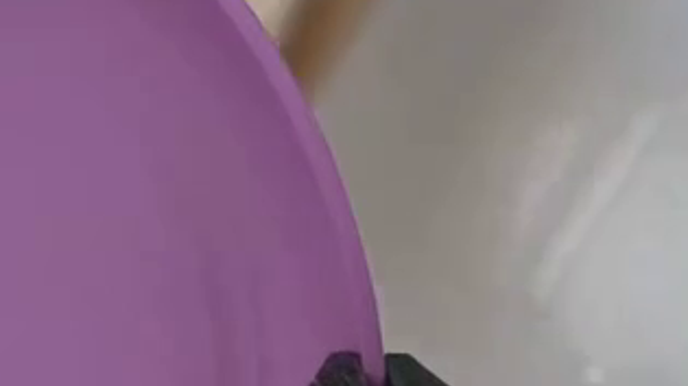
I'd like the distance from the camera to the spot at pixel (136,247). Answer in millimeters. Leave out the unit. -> 121
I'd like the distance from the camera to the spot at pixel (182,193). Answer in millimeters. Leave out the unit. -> 121
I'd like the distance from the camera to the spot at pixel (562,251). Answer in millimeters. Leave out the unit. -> 304
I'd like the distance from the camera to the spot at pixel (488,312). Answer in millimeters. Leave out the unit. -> 307
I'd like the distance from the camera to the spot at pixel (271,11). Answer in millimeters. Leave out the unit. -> 264
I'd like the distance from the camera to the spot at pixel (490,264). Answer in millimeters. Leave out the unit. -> 305
